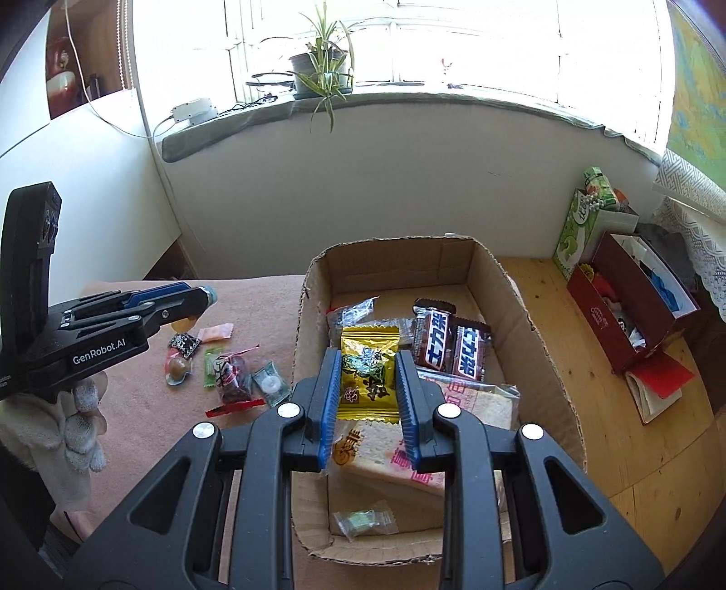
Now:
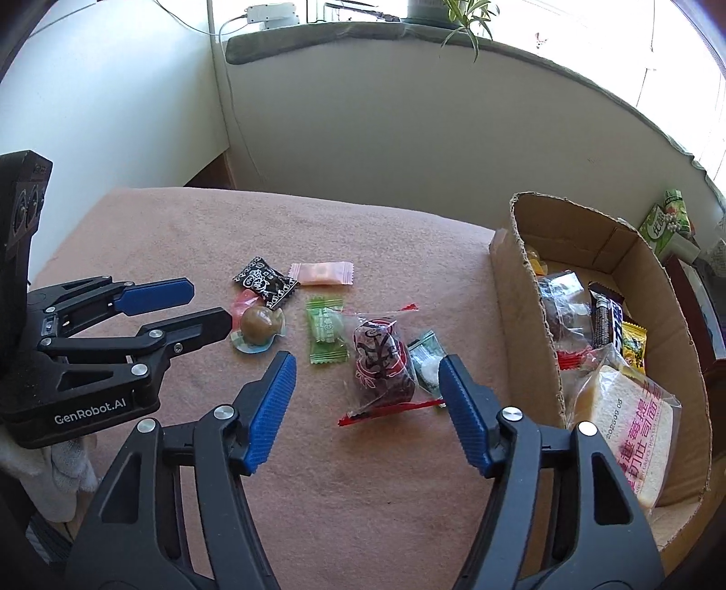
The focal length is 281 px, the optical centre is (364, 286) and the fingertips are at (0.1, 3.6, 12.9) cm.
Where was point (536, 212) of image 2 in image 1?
[348, 258]
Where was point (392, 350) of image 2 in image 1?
[227, 370]
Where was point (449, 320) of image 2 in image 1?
[287, 351]
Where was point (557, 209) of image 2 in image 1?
[368, 249]
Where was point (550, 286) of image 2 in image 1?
[343, 314]
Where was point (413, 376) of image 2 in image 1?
[245, 386]
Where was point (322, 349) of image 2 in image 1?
[210, 378]
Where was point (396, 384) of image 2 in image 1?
[231, 390]
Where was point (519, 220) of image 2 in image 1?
[333, 268]
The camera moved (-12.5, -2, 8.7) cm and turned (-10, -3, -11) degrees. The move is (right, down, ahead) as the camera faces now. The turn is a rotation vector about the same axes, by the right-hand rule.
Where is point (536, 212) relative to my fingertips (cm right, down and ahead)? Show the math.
Match in image 1: (348, 258)
Lens distortion: too large to triangulate
Depth ≈ 18.6 cm
Right of the camera ≈ 13.6 cm
Down from the camera ≈ -5.9 cm
Offset = (right, down, depth) − fingertips = (13.6, -5.9, 18.6) − (0.1, 3.6, 12.9) = (13.5, -9.5, 5.7) cm
Between the fingers? no
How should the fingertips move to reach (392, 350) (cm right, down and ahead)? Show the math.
Match in image 1: (227, 370)
Lens distortion: too large to triangulate
Depth ≈ 13.3 cm
Right of the camera = (x − centre x) × depth ÷ focal length = (392 − 364) × 13.3 ÷ 281 = 1.3 cm
Down from the camera = (y − centre y) × depth ÷ focal length = (350 − 286) × 13.3 ÷ 281 = 3.0 cm
Offset = (right, down, depth) − fingertips = (1.3, 3.0, 13.3) − (0.1, 3.6, 12.9) = (1.2, -0.6, 0.4) cm
Between the fingers? maybe
